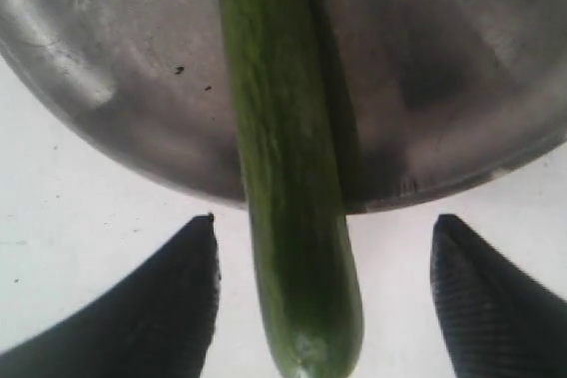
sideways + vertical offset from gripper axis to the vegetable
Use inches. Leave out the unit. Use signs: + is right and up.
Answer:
[-0.4, +0.3]
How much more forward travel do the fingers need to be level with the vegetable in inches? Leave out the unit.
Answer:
1.5
